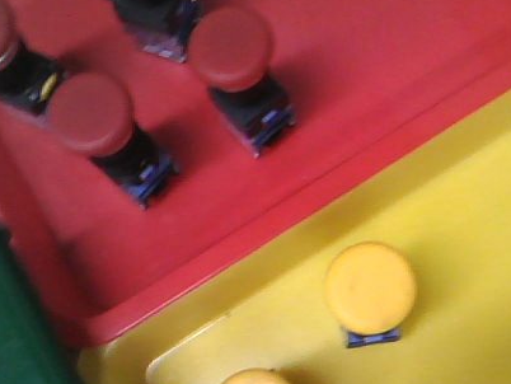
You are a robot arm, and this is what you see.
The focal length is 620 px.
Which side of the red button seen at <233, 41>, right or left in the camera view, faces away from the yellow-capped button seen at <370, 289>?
left
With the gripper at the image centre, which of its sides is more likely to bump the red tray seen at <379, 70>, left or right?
right
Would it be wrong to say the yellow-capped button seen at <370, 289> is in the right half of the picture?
no
